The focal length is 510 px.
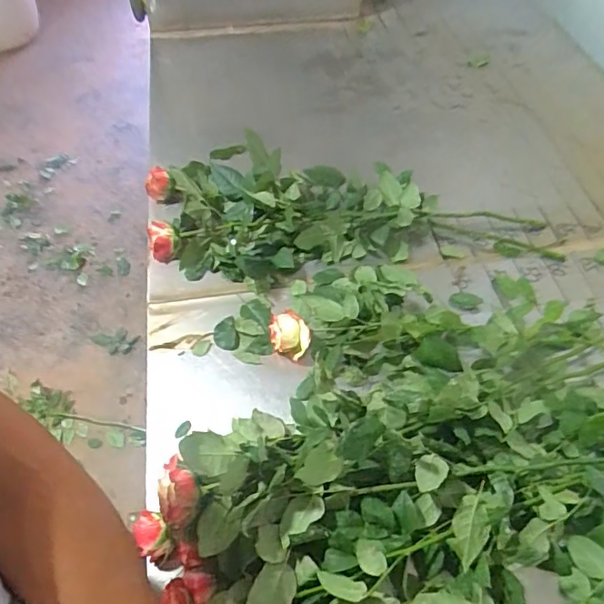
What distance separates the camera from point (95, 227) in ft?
5.78

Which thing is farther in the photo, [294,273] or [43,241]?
[43,241]

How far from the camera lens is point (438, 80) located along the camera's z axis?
106.6 centimetres

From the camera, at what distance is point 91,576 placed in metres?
0.34

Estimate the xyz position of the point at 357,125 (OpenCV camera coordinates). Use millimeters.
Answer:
(114, -366, 1061)

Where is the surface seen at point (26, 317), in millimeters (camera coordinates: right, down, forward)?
(-830, 45, 1541)

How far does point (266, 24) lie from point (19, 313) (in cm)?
110.2

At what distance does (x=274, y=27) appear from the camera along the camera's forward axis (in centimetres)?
107.4

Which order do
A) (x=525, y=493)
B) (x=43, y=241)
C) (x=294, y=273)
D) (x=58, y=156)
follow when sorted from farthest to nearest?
(x=58, y=156), (x=43, y=241), (x=294, y=273), (x=525, y=493)

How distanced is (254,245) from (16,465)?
1.710 ft

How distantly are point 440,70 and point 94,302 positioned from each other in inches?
45.54

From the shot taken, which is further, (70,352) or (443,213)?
(70,352)

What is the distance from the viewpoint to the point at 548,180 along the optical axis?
34.73 inches

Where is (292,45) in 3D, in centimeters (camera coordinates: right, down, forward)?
(-2.1, -55.8, 111.3)

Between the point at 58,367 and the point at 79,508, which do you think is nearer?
the point at 79,508

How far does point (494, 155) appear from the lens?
908 mm

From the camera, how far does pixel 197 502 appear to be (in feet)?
1.62

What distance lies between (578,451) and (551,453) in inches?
1.60

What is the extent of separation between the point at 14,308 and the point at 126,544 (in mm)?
1419

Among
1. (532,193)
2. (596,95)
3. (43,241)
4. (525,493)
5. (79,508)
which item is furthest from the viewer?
(43,241)

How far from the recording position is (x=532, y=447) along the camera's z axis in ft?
1.89

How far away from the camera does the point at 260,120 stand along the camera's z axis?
4.802 feet

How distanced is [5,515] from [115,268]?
1.41 metres
